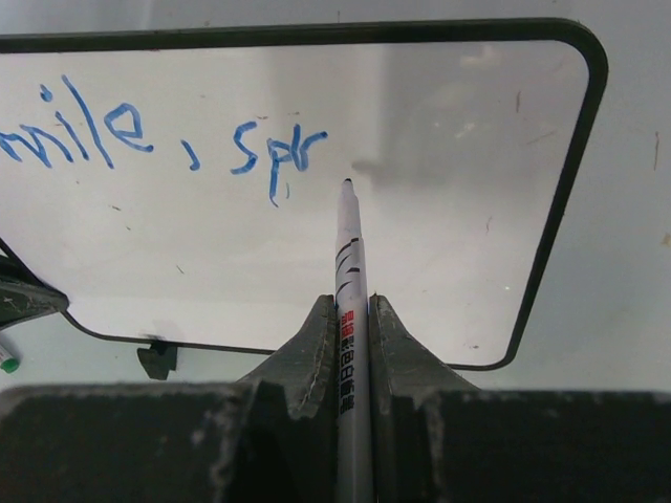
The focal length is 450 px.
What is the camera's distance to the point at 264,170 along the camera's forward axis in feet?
0.638

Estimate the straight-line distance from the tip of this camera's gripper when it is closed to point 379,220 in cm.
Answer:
6.4

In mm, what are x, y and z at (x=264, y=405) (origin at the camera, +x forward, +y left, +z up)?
(34, 5, -11)

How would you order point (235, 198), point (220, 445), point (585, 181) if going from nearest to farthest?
point (220, 445)
point (235, 198)
point (585, 181)

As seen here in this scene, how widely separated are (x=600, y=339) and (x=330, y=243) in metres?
0.196

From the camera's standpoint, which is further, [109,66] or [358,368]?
[109,66]

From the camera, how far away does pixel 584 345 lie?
286 mm

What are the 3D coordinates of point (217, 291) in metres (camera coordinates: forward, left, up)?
(0.264, 0.068, -0.023)

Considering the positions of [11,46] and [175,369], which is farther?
[175,369]

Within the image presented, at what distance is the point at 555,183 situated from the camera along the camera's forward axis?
17.3 centimetres

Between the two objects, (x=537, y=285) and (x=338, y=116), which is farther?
(x=537, y=285)

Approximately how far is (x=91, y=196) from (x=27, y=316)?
0.121 m

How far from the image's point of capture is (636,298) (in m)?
0.281

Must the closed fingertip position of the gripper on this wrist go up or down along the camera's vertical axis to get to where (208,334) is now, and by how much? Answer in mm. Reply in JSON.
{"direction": "down", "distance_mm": 37}

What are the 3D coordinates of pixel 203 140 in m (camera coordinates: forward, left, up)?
(0.188, 0.054, 0.046)

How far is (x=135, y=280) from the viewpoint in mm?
270

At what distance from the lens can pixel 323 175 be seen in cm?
19.1

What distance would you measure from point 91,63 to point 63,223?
0.105 meters

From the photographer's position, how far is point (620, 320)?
28.2 cm

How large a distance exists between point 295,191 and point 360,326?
0.103 m

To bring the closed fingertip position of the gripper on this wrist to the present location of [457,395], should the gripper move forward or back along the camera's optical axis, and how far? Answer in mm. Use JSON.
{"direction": "back", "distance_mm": 116}

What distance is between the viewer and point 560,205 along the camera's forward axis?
0.180m

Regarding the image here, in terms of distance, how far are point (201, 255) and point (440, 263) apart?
4.90 inches

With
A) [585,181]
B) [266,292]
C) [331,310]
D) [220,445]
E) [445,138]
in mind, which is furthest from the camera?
[585,181]

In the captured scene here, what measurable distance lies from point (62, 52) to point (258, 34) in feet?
0.252

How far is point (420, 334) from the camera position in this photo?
25.8 cm

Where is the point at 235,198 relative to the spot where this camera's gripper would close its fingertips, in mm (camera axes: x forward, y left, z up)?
(60, 52, 42)
